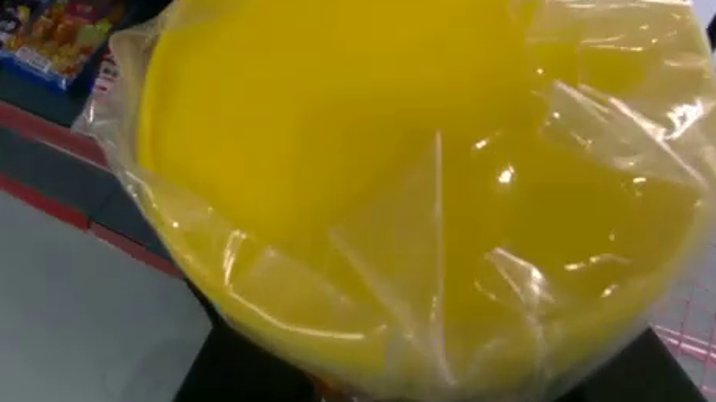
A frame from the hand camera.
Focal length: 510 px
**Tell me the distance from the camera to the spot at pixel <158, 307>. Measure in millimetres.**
1136

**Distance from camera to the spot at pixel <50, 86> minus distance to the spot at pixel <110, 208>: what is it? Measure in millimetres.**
-377

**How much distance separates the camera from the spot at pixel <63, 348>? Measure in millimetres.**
1140

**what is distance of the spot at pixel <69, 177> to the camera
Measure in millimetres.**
1198

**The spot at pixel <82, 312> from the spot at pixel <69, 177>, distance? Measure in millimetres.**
307

